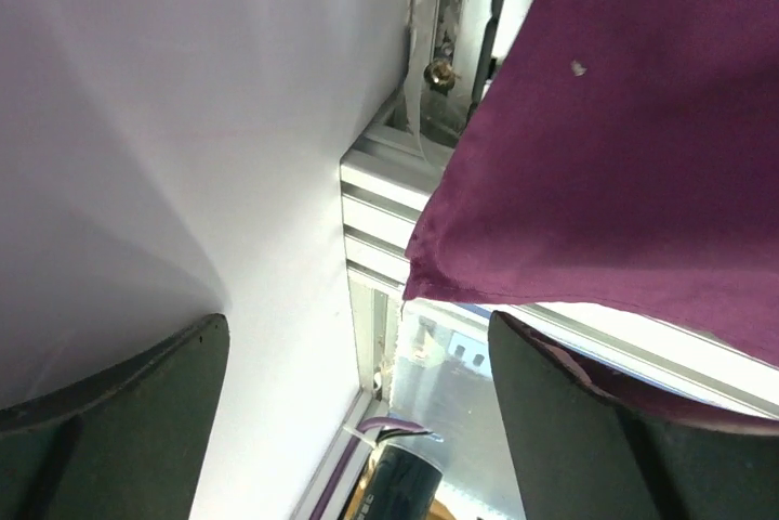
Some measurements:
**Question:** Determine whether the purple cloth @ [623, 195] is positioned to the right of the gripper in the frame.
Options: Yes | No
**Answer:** Yes

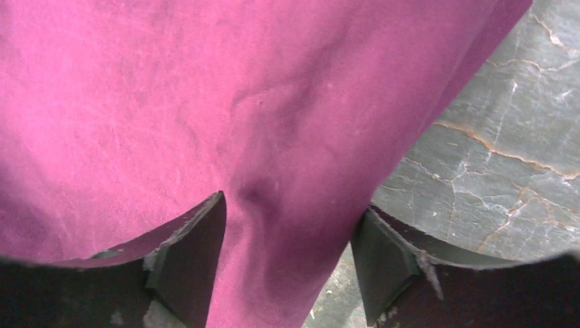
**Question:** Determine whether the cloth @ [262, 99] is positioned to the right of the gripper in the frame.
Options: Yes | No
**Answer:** No

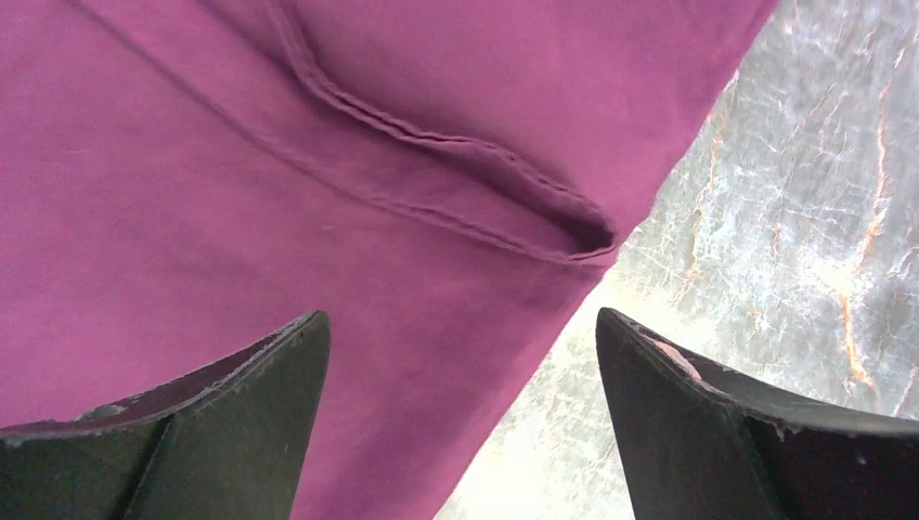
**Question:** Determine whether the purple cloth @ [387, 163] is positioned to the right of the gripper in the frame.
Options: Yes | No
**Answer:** No

